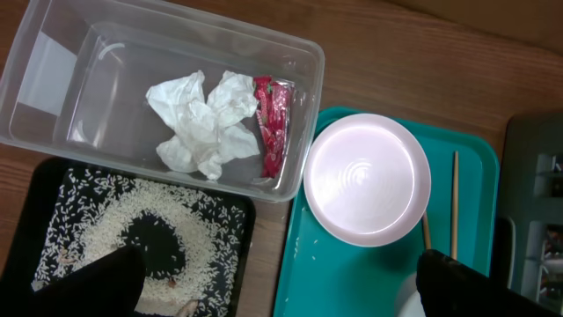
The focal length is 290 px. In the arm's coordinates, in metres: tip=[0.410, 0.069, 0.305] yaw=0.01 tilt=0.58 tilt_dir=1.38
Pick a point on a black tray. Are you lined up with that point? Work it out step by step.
Black tray: at (24, 255)
Where the gripper would land: (252, 209)
Error right in the picture ≈ -0.283 m
Error up in the picture ≈ -0.058 m
Picture right, in the arm's axes = (cos(yaw), sin(yaw)) = (cos(0.01), sin(0.01)) = (1.000, 0.010)
Picture up, in the arm's axes = (-sin(yaw), cos(yaw)) = (-0.010, 1.000)
Move = error right × picture right + error up × picture up = -0.283 × (1.000, 0.010) + (-0.058) × (-0.010, 1.000) = (-0.282, -0.061) m
New position = tip + move = (0.410, 0.069) + (-0.282, -0.061) = (0.128, 0.008) m
Distance to move = √((-0.282)² + (-0.061)²) = 0.289 m
Lined up (within 0.02 m)? 0.289 ≥ 0.02, so no
